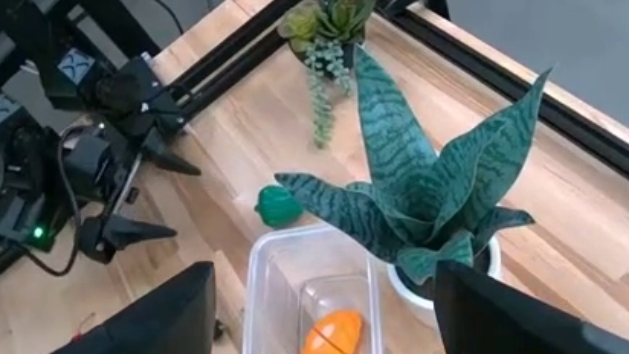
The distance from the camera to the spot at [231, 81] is 73.6 centimetres.
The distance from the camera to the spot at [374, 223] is 38.4 centimetres.
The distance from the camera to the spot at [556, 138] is 52.6 centimetres.
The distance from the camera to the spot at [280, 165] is 62.9 centimetres.
